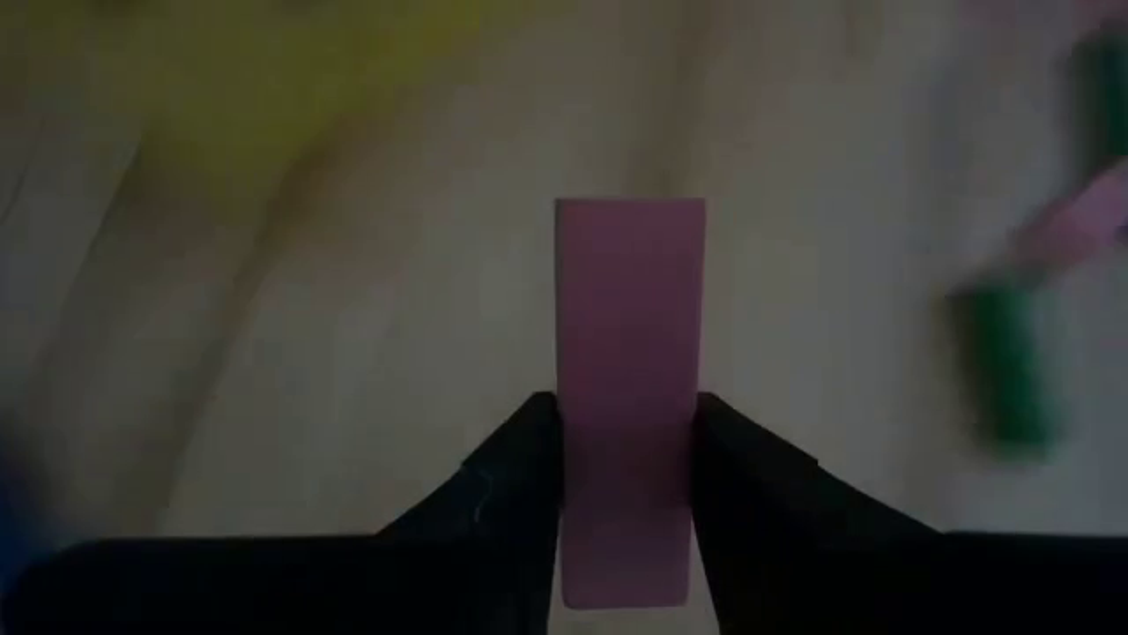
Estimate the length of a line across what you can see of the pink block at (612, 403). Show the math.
Real span ≈ 2.2 cm
Edges: (559, 403), (695, 403)
Span in the image = 695 - 559 = 136 px
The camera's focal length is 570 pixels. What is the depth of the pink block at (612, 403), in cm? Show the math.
Depth = focal length × real span / span in the image = 570 × 2.2 / 136 = 9.2 cm
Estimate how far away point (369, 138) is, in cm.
20.3
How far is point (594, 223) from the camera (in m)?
0.085
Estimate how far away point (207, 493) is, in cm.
16.8
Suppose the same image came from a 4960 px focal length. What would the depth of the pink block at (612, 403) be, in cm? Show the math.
Depth = focal length × real span / span in the image = 4960 × 2.2 / 136 = 80.2 cm
